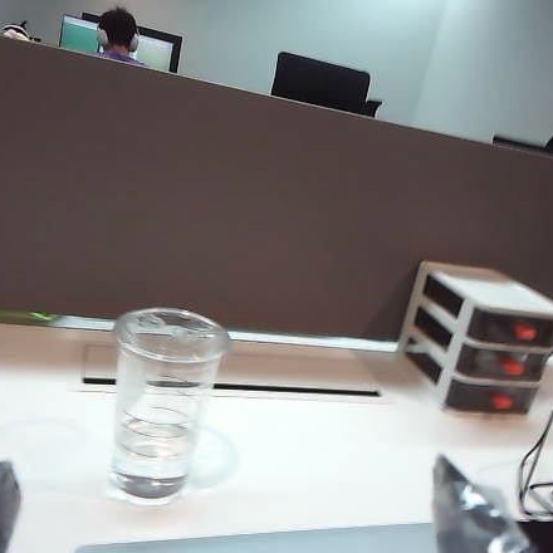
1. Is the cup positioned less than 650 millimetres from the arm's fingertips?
Yes
